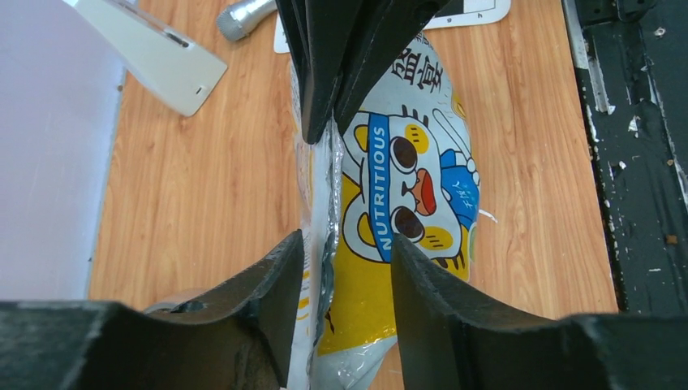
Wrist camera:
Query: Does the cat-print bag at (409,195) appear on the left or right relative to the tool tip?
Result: Right.
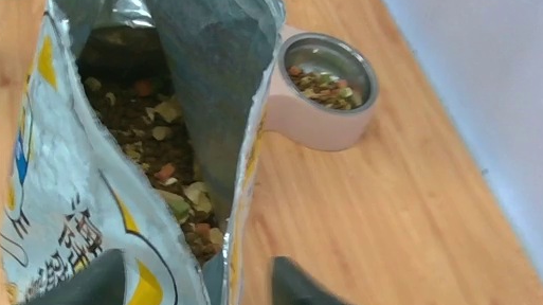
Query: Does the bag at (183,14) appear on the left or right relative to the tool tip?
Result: Left.
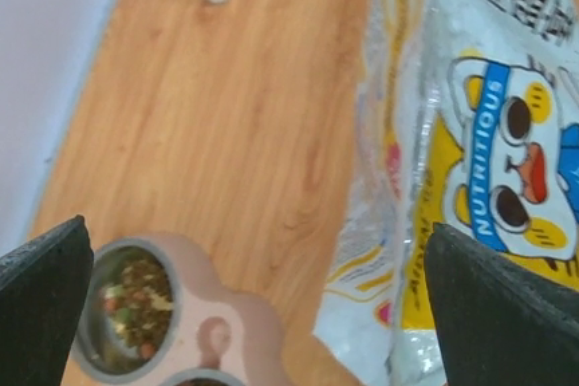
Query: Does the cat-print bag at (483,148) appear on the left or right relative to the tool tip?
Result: Right.
